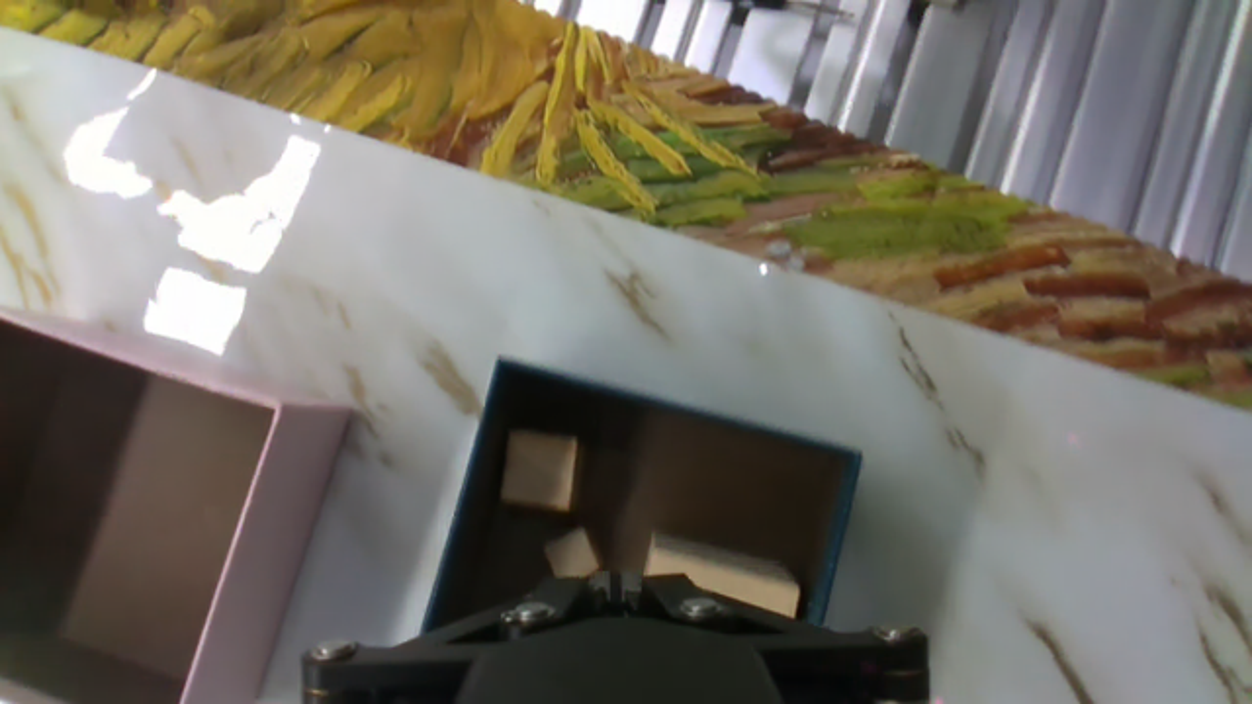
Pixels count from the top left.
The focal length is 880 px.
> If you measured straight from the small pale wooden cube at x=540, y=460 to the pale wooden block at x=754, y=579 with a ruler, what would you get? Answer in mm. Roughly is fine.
I'd say 104 millimeters.
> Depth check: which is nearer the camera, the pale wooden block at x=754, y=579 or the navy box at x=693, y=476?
The pale wooden block is nearer the lens.
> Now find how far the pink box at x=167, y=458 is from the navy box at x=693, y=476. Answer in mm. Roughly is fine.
The distance is about 252 millimeters.
